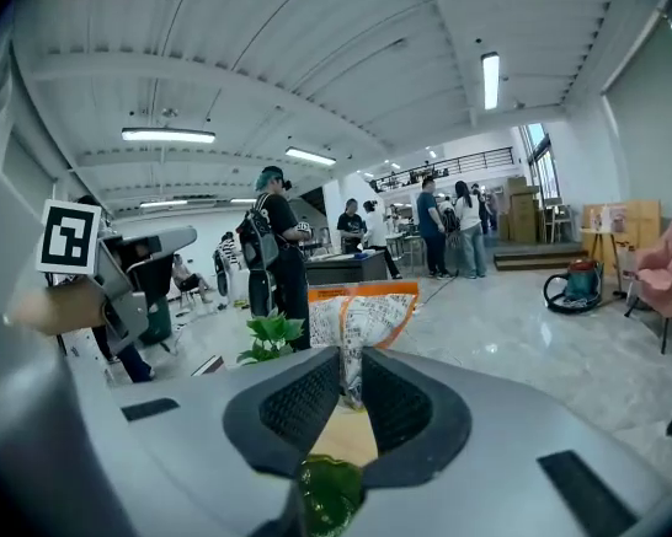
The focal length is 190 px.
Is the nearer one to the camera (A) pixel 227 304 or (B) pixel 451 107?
(B) pixel 451 107

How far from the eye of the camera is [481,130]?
91.99 inches

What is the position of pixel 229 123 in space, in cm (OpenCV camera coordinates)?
(-155.9, -201.7, 203.0)

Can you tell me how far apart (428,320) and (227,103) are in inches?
134.77

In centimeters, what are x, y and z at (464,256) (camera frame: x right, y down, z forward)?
(201.7, -17.1, 253.9)

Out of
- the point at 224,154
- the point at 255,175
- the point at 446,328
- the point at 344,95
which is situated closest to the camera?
the point at 446,328

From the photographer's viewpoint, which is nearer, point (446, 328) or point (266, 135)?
point (446, 328)

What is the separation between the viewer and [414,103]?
2076 millimetres

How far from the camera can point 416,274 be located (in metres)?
3.354

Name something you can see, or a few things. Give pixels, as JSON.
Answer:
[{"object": "orange-and-white printed snack packet", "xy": [360, 315]}]

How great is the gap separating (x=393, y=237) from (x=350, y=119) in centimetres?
251.2

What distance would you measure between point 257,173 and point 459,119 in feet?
15.082

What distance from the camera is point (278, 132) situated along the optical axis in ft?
8.401

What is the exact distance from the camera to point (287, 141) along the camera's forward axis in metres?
2.931

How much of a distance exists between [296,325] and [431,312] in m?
1.712

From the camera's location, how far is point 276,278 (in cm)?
136.9

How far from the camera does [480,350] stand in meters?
1.109

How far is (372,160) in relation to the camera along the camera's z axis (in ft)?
13.011
